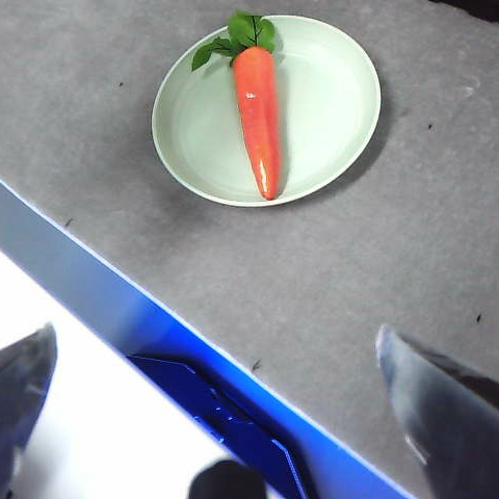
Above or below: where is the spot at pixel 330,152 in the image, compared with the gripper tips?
above
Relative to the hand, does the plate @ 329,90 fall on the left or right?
right
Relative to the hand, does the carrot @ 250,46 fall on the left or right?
right
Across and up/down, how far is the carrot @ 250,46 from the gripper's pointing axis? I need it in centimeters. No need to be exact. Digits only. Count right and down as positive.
(3, -9)
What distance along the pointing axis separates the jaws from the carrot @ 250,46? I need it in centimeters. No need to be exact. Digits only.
35
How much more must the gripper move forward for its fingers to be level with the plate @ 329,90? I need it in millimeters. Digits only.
329
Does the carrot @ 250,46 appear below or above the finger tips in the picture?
above
